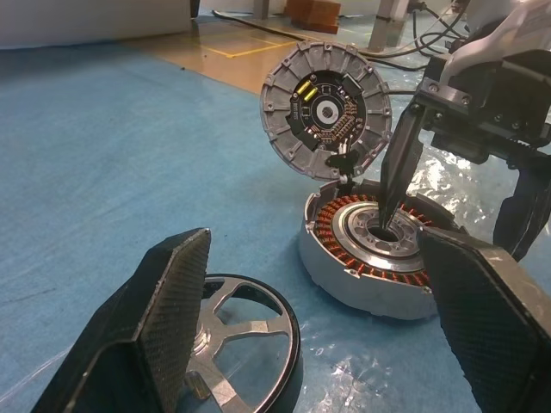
What width must the gripper clear to close on the lid, in cm? 9.0 cm
How far off is the lid from whoever took this picture, in cm? 23.0 cm
